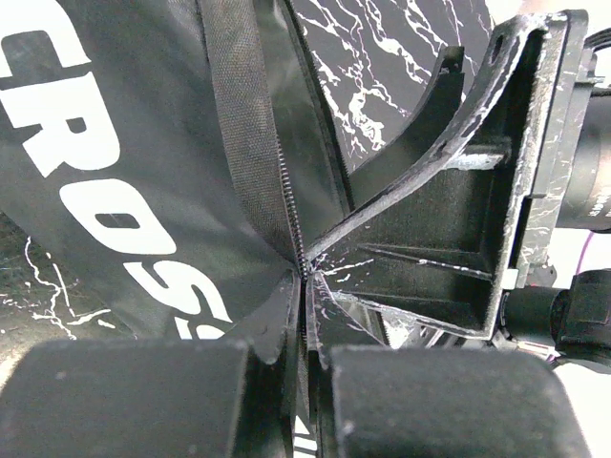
[request] Checking: how far is pixel <7, 244> from my camera right now (cm)? Answer in a sentence.
[reply] The depth is 22.4 cm.
[request] Distance of pixel <355, 218> relative to pixel <41, 129> (cm)? Tell me briefly.
[reply] Roughly 19.0 cm.
[request] How far away does pixel <297, 247> sit from the point where this was shot (cm)? Answer in a sentence.
[reply] It's roughly 13.2 cm from the lens.
[request] How far away from the viewer does pixel <383, 134> sit (cm)? Tell me briefly.
[reply] Roughly 36.6 cm.
[request] Range to pixel <41, 129> (cm)? Tell me briefly.
[reply] 20.8 cm or so.
[request] Can you tell how far pixel <572, 302> is from the camera (cm)? Answer in a sentence.
[reply] Its depth is about 35.3 cm.
[request] Give me the depth of pixel <14, 220>. Measure in cm. Answer in a sentence.
[reply] I'd say 22.4 cm.
[request] Compute the depth of pixel <355, 218> in camera coordinates. Measure in cm. Answer in a sentence.
[reply] I'd say 13.7 cm.
